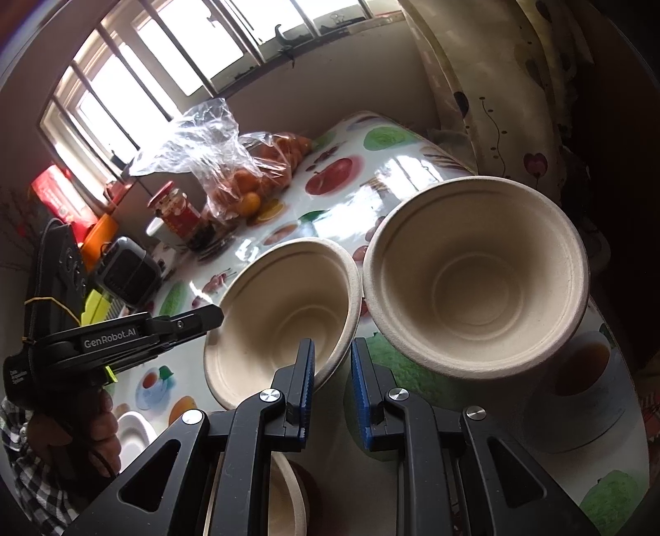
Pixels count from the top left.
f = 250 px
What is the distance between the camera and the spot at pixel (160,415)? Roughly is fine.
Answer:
23 cm
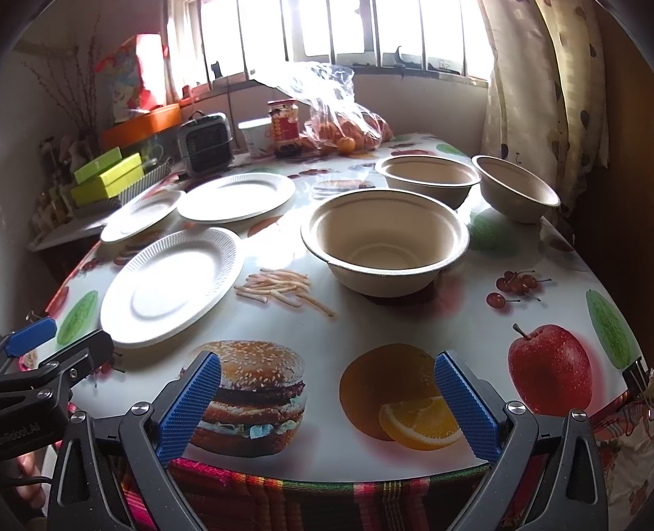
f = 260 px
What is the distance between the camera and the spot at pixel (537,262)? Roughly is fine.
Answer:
20 cm
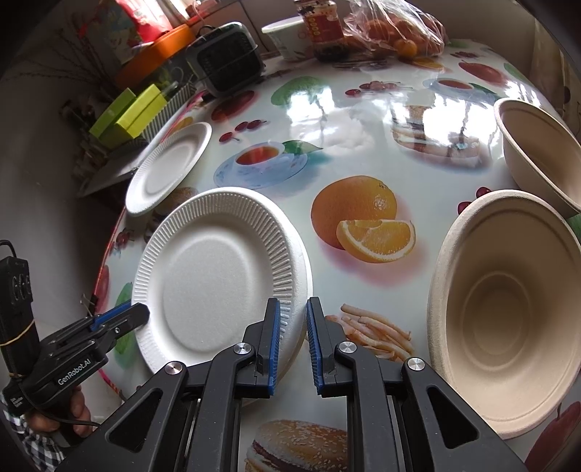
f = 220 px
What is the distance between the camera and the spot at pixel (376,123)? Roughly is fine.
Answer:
19 cm
